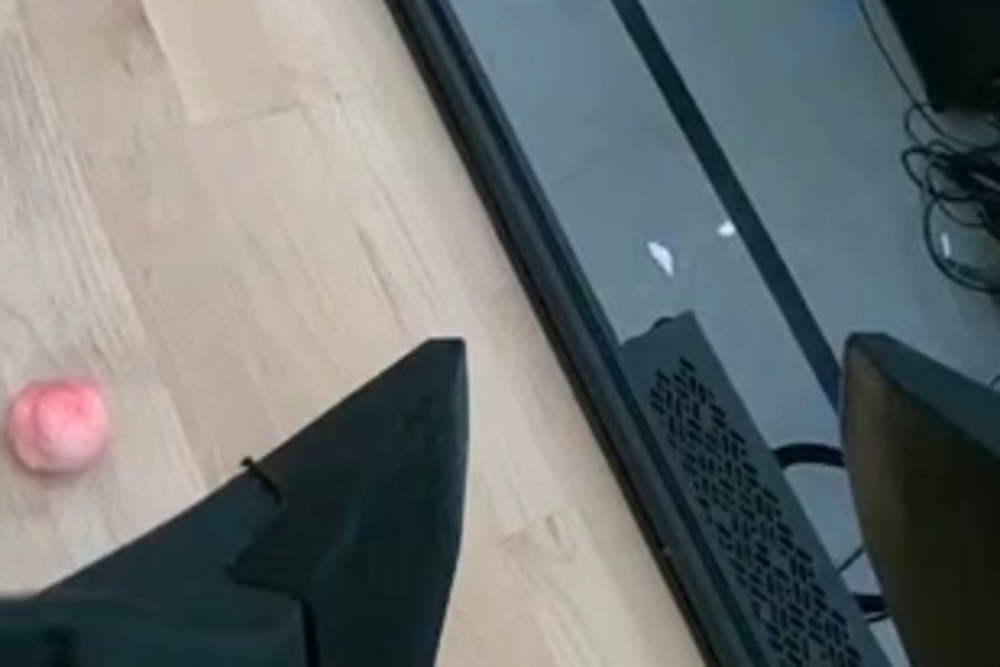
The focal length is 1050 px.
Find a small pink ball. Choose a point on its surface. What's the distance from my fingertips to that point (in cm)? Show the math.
Where the fingertips would meet: pixel (648, 379), depth: about 10.9 cm
Small pink ball: pixel (63, 406), depth: about 31.9 cm
Ahead = object depth - fingertip depth = 31.9 - 10.9 = 21.0 cm
Right of the fingertips: about -15.9 cm
Down from the fingertips: about 4.4 cm
Distance = sqrt(ahead^2 + right^2 + down^2) = sqrt(21.0^2 + (-15.9)^2 + 4.4^2) = 26.7 cm
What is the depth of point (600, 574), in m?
0.415
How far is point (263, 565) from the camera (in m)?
0.061
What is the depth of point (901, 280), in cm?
201.2
